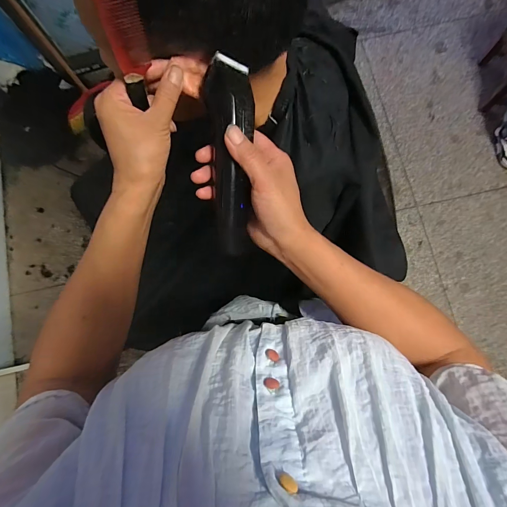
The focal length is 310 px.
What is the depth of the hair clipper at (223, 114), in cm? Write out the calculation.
Opposite edges: (221, 53), (244, 253)
Physical span: about 18.6 cm
Span in pixels = sqrt((244 - 221)^2 + (253 - 53)^2) = 201 px
Depth = focal length * physical span / span in pixels = 310 * 18.6 / 201 = 28.7 cm
